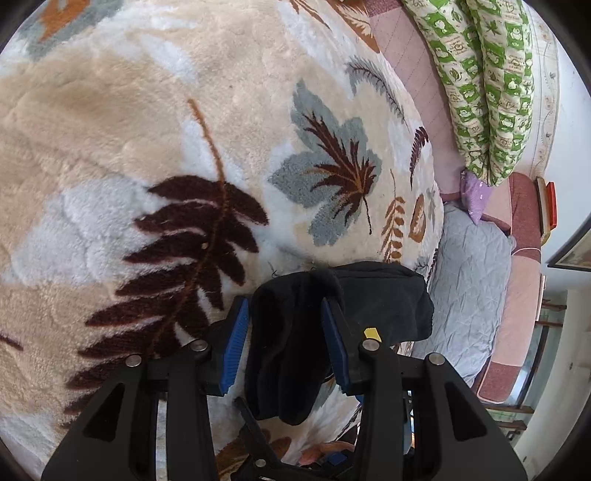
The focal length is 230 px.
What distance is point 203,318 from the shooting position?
98 mm

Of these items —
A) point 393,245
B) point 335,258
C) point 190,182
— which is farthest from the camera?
point 393,245

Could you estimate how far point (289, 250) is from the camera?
0.14 meters

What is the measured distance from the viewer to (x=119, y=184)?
6.2 cm

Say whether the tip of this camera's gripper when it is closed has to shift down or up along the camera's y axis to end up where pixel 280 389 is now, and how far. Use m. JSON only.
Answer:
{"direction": "down", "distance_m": 0.054}

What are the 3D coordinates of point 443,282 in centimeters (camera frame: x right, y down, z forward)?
(52.0, 13.0, 60.2)

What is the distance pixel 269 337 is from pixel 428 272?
2.084 ft

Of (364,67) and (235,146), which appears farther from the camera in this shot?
(364,67)

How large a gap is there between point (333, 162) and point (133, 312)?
0.541 ft

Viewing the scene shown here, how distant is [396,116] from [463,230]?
560 millimetres

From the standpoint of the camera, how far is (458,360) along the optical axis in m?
0.52

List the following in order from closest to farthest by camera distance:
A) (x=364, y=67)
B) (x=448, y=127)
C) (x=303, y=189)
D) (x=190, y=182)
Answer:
(x=190, y=182) < (x=303, y=189) < (x=364, y=67) < (x=448, y=127)

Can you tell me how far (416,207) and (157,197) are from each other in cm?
43.8

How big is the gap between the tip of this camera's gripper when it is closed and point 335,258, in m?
0.07

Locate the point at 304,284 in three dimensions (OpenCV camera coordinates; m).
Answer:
(0.011, 0.024, 0.127)

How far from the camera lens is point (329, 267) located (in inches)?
6.81

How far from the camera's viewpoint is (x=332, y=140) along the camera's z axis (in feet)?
0.55

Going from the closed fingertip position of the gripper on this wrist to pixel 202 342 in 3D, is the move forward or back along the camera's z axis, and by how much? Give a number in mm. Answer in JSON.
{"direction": "back", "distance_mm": 53}

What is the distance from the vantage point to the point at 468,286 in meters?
0.56

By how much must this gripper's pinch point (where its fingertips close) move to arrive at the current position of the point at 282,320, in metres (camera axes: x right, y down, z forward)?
(0.000, 0.008, -0.011)

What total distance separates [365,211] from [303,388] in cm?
17.1

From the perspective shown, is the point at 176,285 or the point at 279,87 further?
the point at 279,87

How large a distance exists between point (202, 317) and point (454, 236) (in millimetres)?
810

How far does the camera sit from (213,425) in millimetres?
101

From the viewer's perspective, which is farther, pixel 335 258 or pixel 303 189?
pixel 335 258

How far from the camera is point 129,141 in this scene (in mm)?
62

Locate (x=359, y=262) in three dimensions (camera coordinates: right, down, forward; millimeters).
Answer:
(71, 18, 205)
